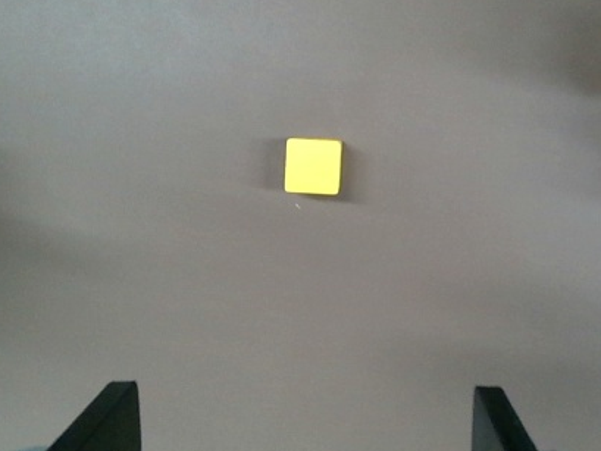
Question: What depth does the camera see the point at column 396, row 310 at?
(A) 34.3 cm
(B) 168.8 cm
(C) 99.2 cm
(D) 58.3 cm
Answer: (D) 58.3 cm

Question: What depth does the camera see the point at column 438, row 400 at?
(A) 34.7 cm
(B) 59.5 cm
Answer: (B) 59.5 cm

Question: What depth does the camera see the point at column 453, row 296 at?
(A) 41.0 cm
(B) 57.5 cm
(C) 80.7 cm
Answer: (B) 57.5 cm

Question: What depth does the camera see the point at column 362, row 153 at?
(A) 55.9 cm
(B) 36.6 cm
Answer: (A) 55.9 cm

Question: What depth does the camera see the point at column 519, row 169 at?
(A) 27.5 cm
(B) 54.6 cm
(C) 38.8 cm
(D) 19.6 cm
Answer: (B) 54.6 cm

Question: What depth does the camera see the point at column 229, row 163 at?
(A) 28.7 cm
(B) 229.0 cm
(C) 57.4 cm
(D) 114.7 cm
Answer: (C) 57.4 cm

